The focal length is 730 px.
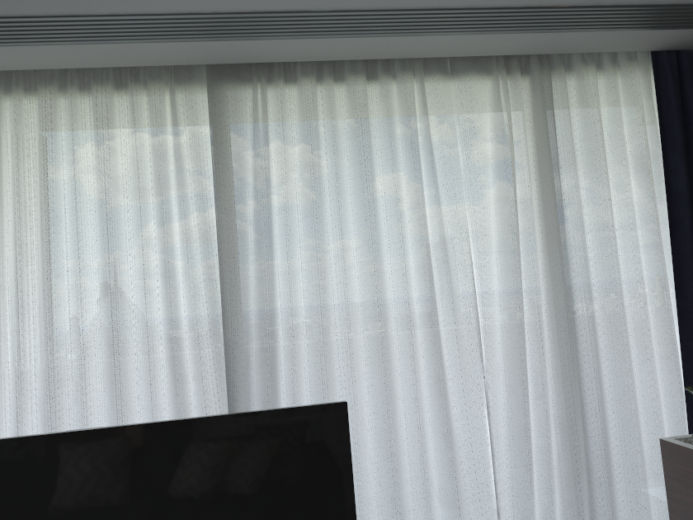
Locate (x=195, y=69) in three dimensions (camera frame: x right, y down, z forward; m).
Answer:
(-0.66, -0.83, 3.13)

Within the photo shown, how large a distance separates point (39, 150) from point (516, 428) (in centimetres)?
235

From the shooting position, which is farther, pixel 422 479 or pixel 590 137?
pixel 590 137

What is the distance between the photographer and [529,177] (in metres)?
3.29

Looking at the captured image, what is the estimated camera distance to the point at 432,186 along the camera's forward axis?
3.21m

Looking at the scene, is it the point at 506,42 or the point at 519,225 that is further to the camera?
the point at 519,225

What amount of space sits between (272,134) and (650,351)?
1.96 m

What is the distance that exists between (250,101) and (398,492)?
178 cm

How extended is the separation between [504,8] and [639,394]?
186 centimetres

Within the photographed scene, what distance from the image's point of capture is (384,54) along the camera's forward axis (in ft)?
10.1

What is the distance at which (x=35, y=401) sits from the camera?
3.00 m

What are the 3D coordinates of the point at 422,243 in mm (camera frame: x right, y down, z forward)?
(332, -74, 3171)

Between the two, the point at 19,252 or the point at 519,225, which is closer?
the point at 19,252

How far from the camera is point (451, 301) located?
10.5 ft

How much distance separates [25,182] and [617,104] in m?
2.66

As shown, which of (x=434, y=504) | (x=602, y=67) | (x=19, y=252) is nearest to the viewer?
(x=19, y=252)

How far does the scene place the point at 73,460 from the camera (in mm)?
1689

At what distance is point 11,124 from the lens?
9.92 ft

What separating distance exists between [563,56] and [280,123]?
1.39 metres

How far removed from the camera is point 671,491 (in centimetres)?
251

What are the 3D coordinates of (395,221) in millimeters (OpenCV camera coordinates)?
(216, -169, 3195)

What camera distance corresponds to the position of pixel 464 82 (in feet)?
10.8

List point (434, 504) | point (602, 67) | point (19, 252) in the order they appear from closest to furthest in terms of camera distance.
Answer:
point (19, 252), point (434, 504), point (602, 67)
